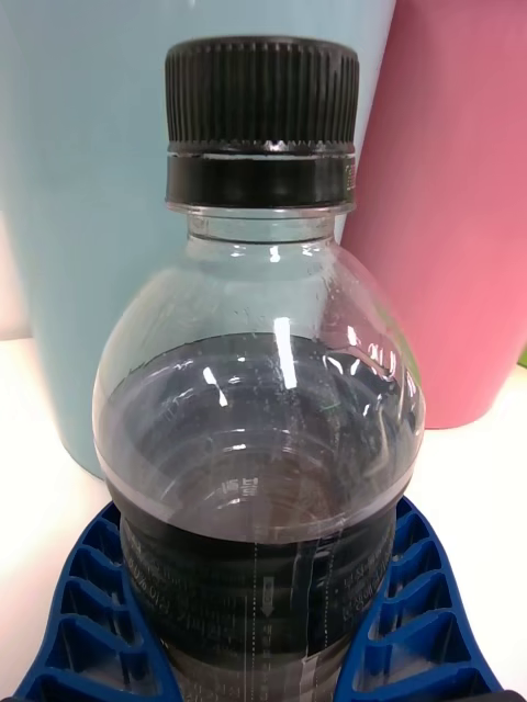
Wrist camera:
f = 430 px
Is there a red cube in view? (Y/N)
N.
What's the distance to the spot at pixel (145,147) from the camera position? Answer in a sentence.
From the lens, the spot at pixel (145,147) is about 12.3 cm away.
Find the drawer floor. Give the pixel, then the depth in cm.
This photo doesn't show any drawer floor.
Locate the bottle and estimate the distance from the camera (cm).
(264,439), 7.8 cm
